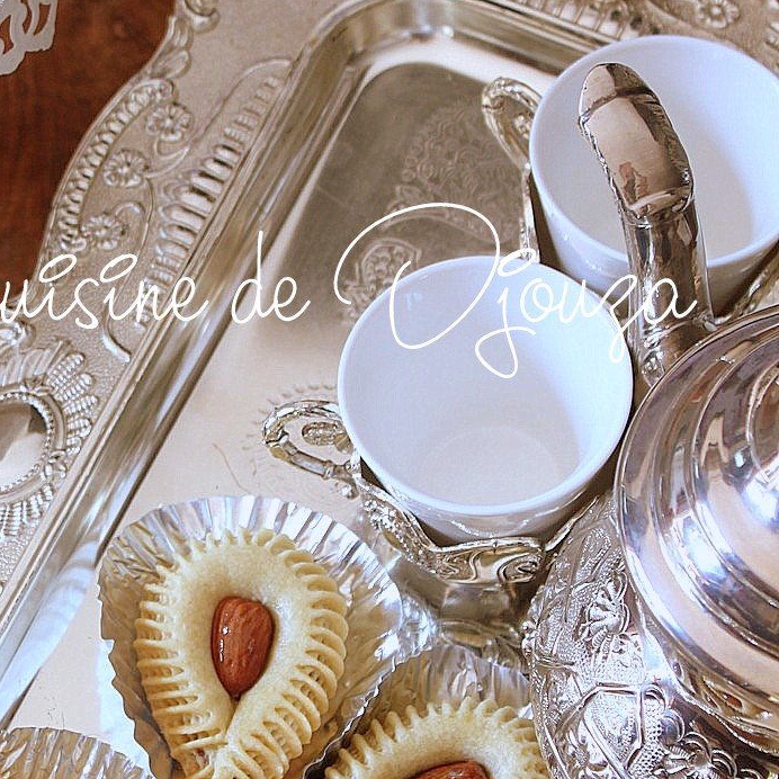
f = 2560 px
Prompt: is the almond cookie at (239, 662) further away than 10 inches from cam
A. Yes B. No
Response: A

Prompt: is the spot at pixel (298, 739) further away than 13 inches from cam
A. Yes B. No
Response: A

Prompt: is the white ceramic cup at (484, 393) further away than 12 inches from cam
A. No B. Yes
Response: B

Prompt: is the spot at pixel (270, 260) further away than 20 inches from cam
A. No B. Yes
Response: B

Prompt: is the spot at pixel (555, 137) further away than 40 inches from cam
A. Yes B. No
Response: B

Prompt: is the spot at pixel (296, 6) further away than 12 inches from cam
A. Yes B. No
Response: A

